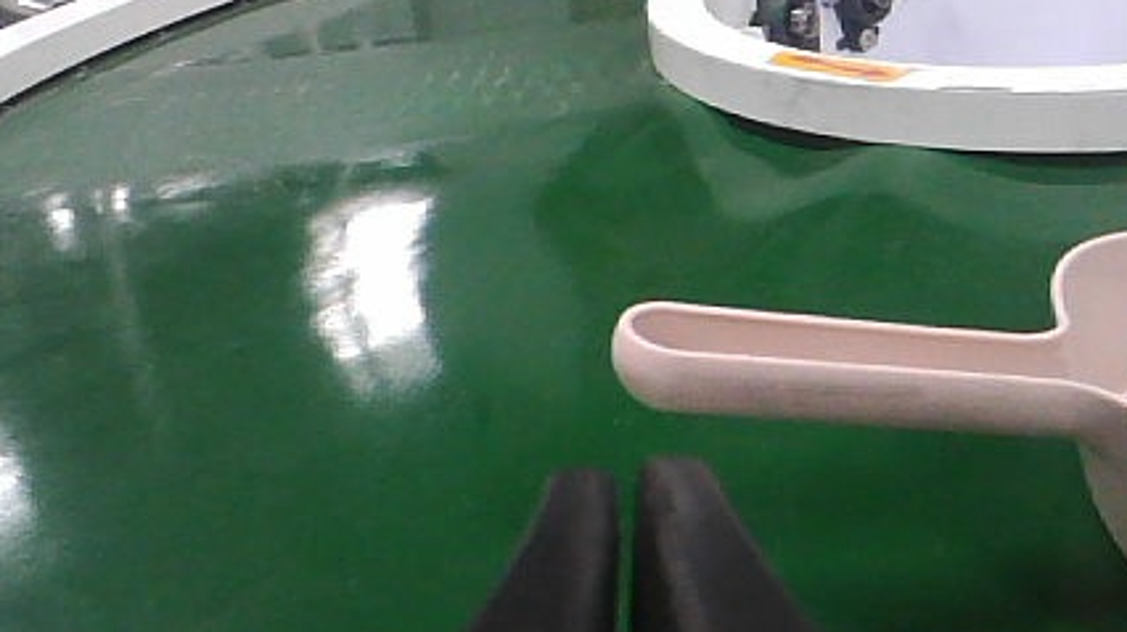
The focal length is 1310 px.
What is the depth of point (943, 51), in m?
1.168
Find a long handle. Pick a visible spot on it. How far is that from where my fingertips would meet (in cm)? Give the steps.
Where the fingertips would meet: pixel (618, 556), depth ≈ 12.0 cm
Long handle: pixel (705, 360), depth ≈ 31.1 cm
Forward = object depth - fingertip depth = 31.1 - 12.0 = 19.1 cm
Right of the fingertips ≈ 2.1 cm
Down from the fingertips ≈ 0.1 cm
Straight-line distance = sqrt(forward^2 + right^2 + down^2) = sqrt(19.1^2 + 2.1^2 + 0.1^2) = 19.2 cm
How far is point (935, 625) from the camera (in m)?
0.350
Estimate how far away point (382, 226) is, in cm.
67.3
